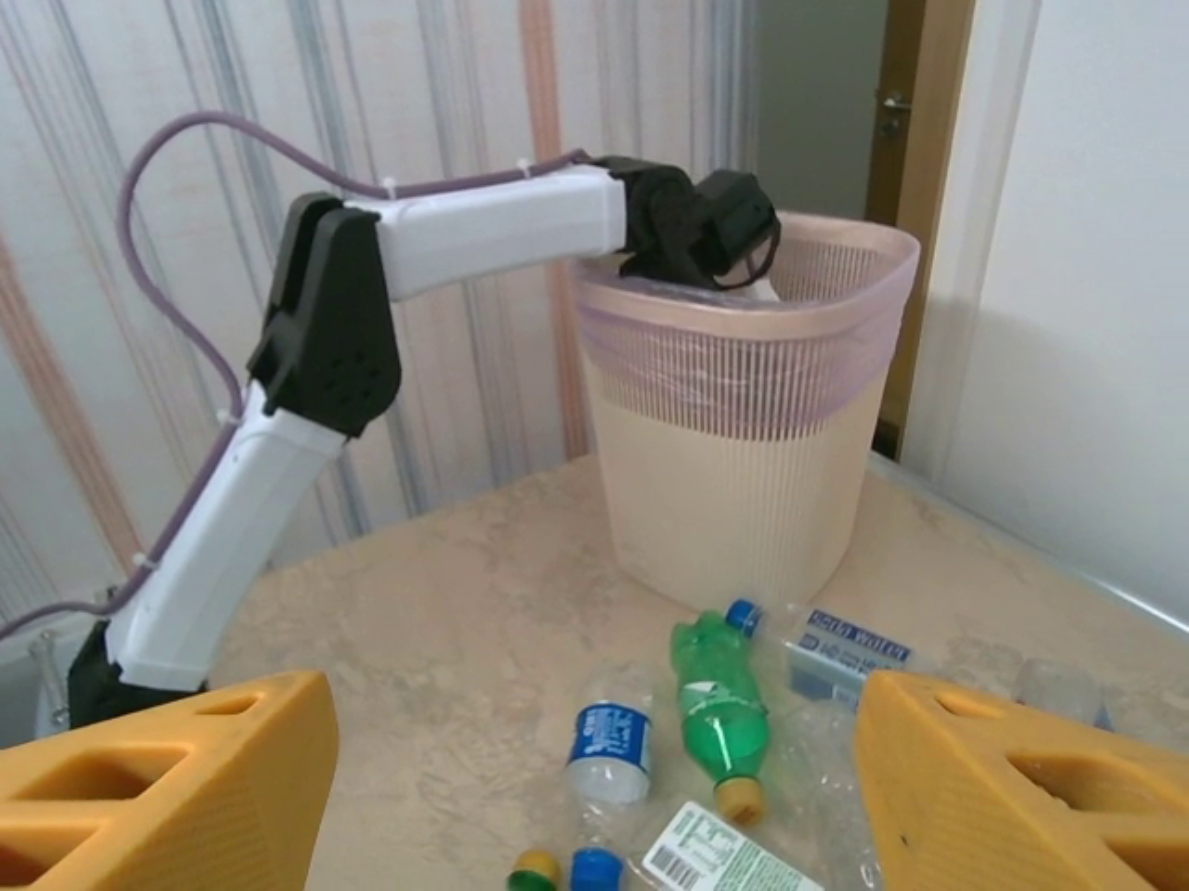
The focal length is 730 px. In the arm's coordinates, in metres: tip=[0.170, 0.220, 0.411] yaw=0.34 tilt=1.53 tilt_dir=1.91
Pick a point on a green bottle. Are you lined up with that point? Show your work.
Green bottle: pixel (725, 715)
Spot straight below the gripper: below the picture
Offset right in the picture ≈ 0.066 m
Offset up in the picture ≈ 0.280 m
Picture right, in the arm's axes = (cos(yaw), sin(yaw)) = (cos(0.34), sin(0.34)) = (0.943, 0.333)
Picture up, in the arm's axes = (-sin(yaw), cos(yaw)) = (-0.333, 0.943)
Move = offset right · picture right + offset up · picture up = 0.066 · (0.943, 0.333) + 0.280 · (-0.333, 0.943) = (-0.031, 0.286) m
Target = tip + move = (0.170, 0.220) + (-0.031, 0.286) = (0.139, 0.506) m
Length of the move = √((-0.031)² + 0.286²) = 0.288 m
Lined up (within 0.02 m)? 0.288 ≥ 0.02, so no
